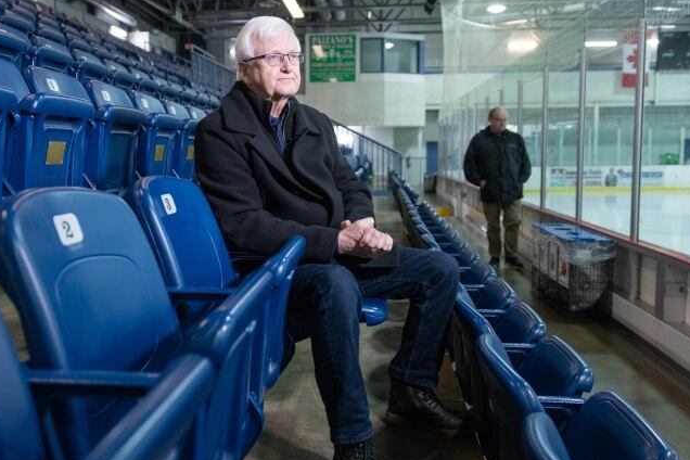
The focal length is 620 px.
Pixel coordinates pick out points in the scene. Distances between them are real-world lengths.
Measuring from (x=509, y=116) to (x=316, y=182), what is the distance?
227 inches

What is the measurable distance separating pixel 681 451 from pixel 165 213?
178 centimetres

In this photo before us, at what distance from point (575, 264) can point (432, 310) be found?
87.6 inches

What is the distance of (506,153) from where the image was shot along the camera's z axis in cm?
524

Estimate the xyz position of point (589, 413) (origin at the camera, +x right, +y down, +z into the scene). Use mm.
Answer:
(458, 344, 1166)

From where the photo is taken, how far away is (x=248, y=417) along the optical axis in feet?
3.54

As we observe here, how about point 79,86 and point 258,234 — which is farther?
point 79,86

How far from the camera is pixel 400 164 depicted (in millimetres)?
13199

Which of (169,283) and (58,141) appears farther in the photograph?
(58,141)

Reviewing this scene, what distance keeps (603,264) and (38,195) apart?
11.4 ft

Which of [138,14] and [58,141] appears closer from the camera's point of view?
[58,141]

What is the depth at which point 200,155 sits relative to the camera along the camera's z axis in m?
1.66

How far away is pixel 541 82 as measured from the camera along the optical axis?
222 inches

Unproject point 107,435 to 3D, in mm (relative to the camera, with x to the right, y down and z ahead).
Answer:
(-152, 132, 397)

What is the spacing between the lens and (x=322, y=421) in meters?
1.83

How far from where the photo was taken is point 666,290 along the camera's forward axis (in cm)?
313

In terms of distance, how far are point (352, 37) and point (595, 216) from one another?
1304 cm

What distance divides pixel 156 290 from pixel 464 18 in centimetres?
767

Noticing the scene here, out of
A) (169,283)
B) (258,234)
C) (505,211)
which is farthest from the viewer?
(505,211)

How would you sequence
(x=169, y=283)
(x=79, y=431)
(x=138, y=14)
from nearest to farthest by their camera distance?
(x=79, y=431), (x=169, y=283), (x=138, y=14)

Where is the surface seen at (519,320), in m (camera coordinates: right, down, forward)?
(0.49, 0.26, 1.75)

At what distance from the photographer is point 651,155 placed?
19.2ft

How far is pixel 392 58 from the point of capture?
17.5 metres
